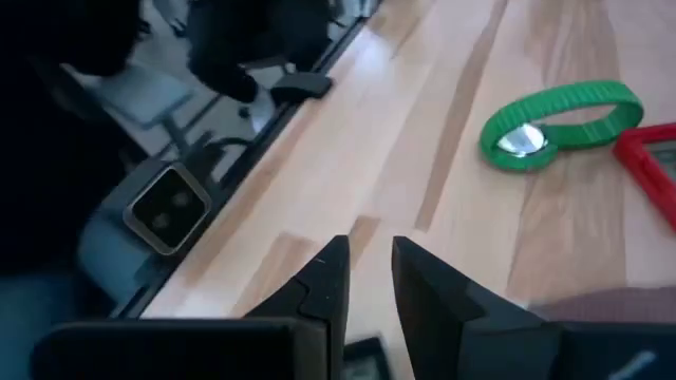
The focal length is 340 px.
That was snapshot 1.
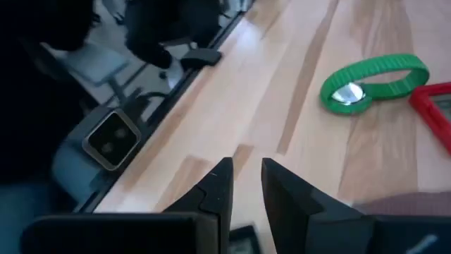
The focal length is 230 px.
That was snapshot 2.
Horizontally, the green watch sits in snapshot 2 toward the right.
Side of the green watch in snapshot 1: right.
